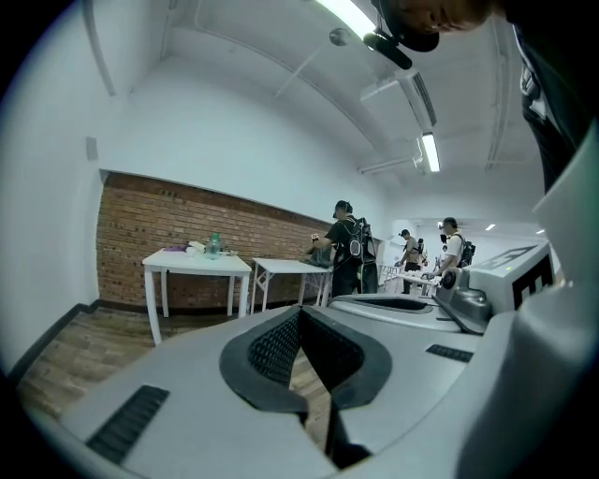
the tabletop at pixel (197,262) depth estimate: 95 centimeters
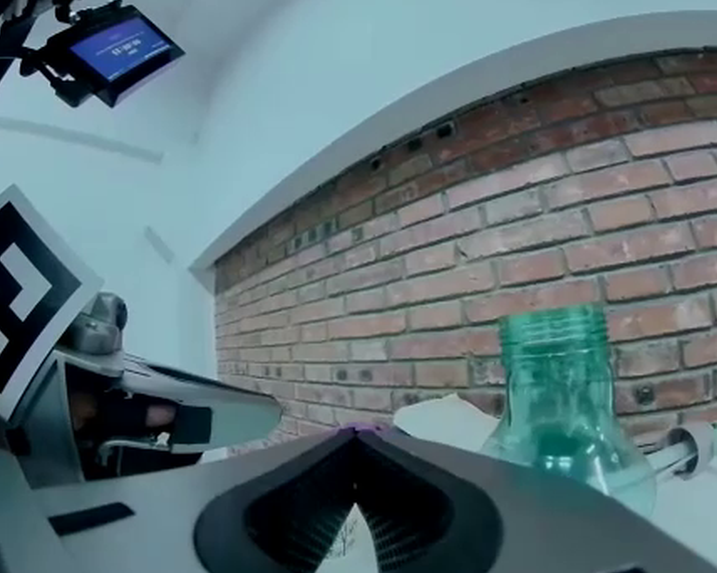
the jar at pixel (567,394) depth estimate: 10 centimeters
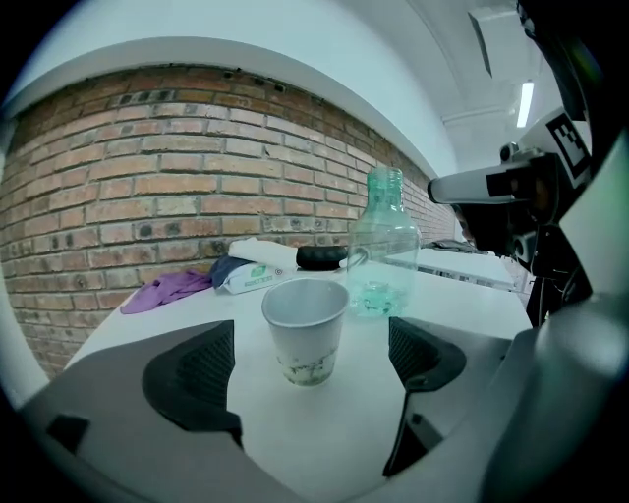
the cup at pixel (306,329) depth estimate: 8 centimeters
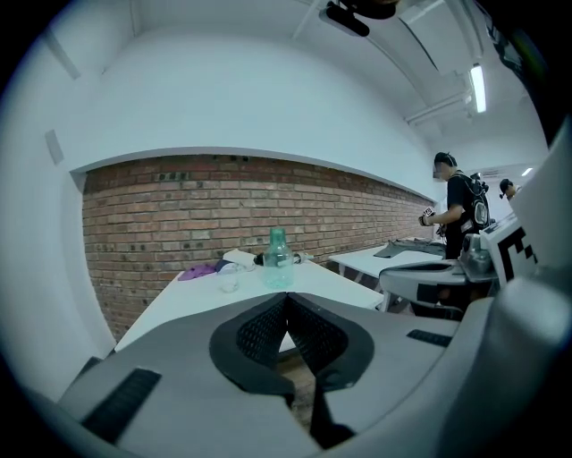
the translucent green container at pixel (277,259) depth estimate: 51 centimeters
